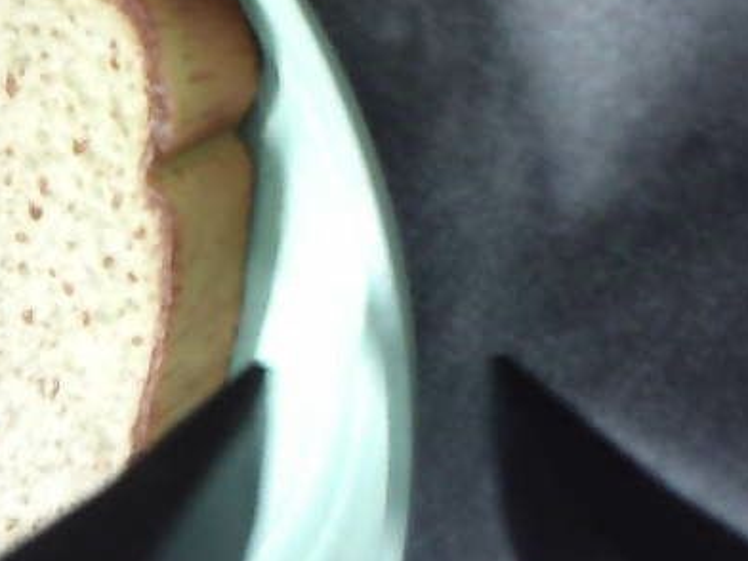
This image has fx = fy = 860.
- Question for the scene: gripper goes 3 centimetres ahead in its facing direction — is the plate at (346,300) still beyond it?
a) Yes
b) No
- b
